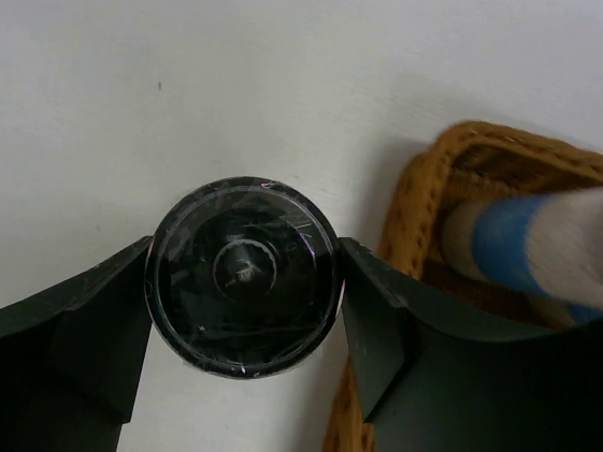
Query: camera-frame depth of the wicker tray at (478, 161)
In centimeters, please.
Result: Around 29.6 cm.
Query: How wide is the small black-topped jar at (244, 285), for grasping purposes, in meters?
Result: Around 0.059 m.
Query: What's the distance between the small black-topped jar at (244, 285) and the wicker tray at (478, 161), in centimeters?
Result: Around 24.0 cm.
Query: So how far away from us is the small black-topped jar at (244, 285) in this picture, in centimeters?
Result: Around 12.4 cm.
